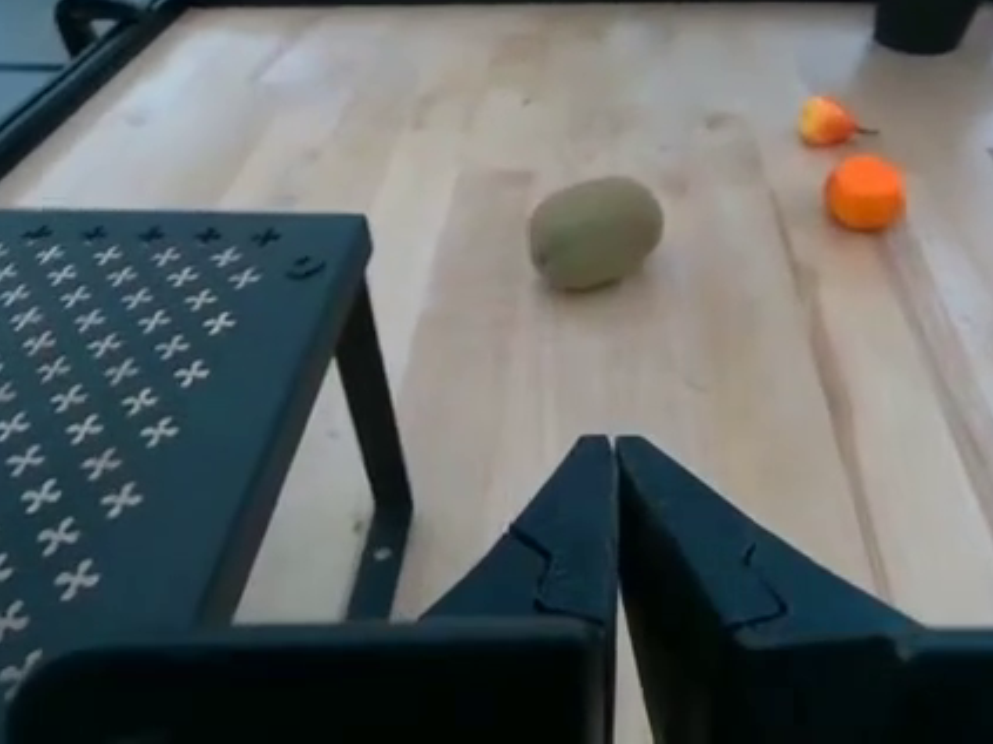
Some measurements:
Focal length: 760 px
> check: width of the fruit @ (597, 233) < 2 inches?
no
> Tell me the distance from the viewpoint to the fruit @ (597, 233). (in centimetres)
36 centimetres
